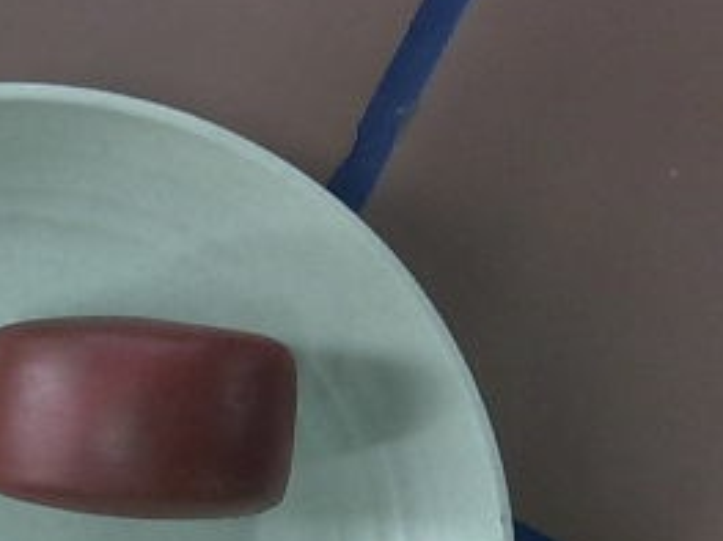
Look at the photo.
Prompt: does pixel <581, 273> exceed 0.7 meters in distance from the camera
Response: nope

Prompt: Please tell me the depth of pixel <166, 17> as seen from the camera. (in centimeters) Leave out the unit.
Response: 27.3

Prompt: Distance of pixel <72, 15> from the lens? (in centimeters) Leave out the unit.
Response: 26.6

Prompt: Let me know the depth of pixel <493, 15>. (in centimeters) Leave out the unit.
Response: 30.0

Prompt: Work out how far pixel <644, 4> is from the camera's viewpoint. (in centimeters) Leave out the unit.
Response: 31.5

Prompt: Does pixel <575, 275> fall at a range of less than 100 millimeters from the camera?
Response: nope

